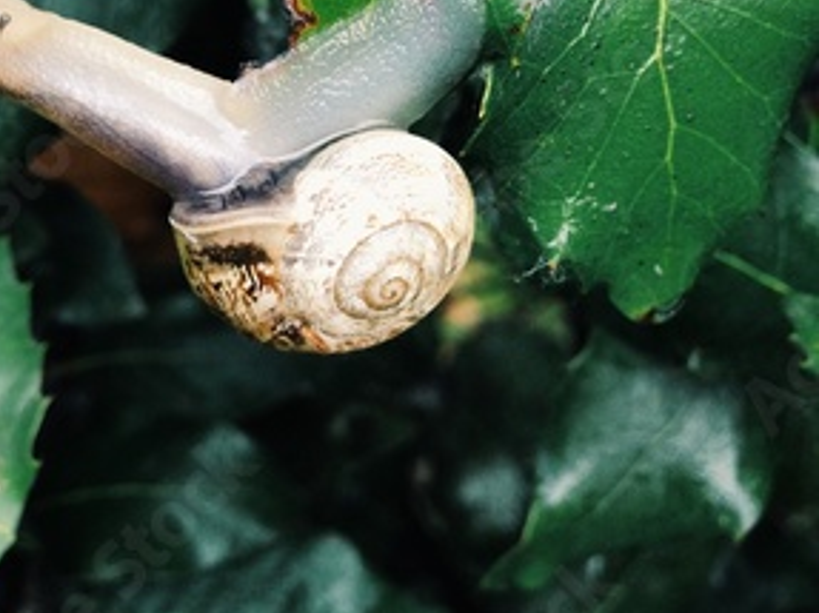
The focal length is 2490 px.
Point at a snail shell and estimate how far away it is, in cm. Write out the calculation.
Pixel: (335, 246)
Edges: (195, 289), (472, 203)
Apparent span = sqrt((472 - 195)^2 + (289 - 203)^2) = 290 px
Real span: about 1.6 cm
Depth = focal length * real span / apparent span = 2490 * 1.6 / 290 = 13.7 cm
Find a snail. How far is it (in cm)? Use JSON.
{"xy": [261, 152], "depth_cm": 14.5}
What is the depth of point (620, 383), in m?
0.169
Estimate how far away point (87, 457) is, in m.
0.184
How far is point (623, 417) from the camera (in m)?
0.168
